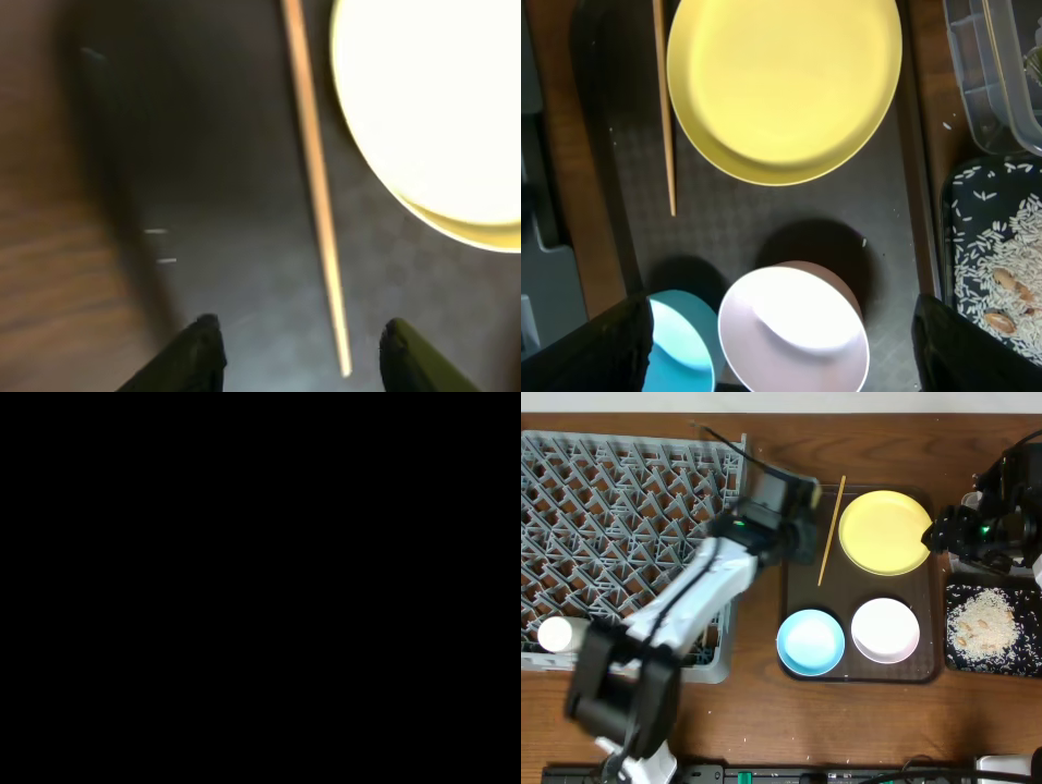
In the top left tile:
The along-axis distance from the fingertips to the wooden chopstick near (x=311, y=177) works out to 11.5 cm.
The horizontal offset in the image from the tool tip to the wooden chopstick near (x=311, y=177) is 0.4 cm right.
